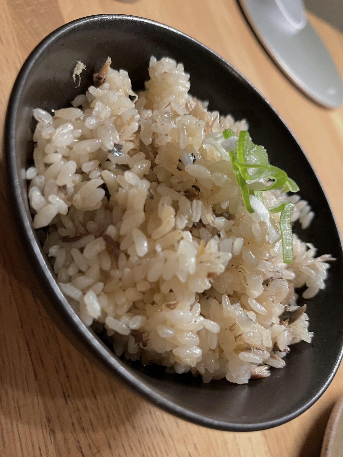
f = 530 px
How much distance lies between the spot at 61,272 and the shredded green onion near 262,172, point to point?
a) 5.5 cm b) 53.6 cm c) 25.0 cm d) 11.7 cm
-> a
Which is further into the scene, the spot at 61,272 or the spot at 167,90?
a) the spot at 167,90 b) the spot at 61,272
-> a
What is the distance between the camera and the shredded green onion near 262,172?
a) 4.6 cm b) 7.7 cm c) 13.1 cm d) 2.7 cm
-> c
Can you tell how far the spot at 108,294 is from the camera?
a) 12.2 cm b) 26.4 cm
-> a
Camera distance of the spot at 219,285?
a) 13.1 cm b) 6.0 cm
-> a
